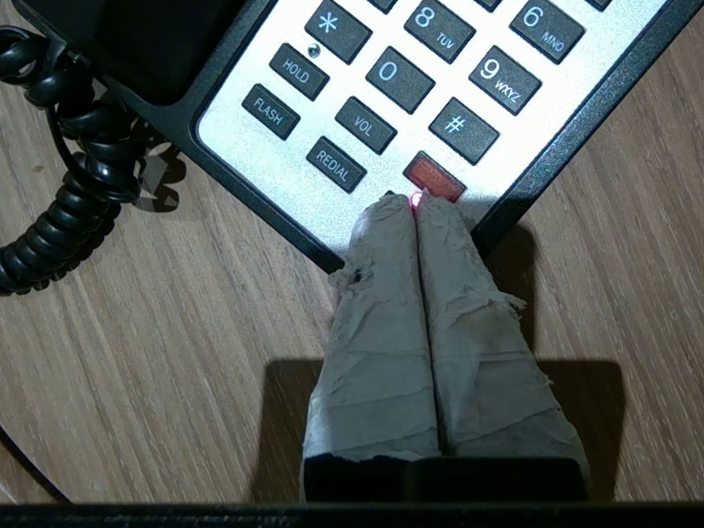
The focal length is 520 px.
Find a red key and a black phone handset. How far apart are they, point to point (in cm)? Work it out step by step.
Red key: at (427, 175), depth ≈ 13.0 cm
Black phone handset: at (20, 58), depth ≈ 12.5 cm
Gap in the image plane ≈ 10.4 cm
Depth gap = 13.0 − 12.5 = 0.5 cm
Straight-line distance = √(gap in the image plane² + depth gap²) = √(10.4² + 0.5²) = 10.4 cm
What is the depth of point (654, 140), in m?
0.160
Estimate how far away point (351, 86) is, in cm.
13.0
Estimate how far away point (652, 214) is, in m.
0.161
